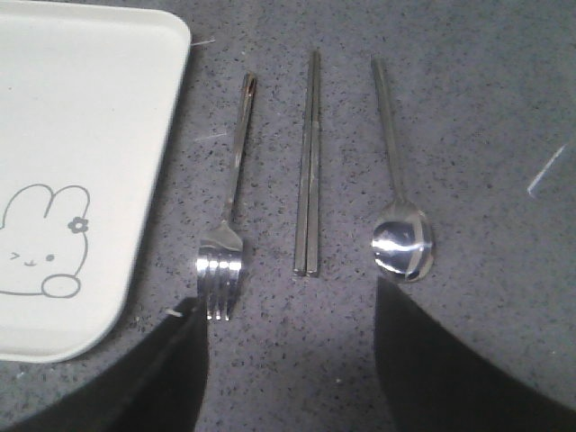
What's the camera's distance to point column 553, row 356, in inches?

Approximately 9.2in

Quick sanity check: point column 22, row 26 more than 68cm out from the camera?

No

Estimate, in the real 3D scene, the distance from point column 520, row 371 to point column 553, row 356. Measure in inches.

Approximately 0.8in

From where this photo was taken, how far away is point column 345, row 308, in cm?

Approximately 24.3cm

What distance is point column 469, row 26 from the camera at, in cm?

Approximately 36.9cm

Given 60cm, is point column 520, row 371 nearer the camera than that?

Yes

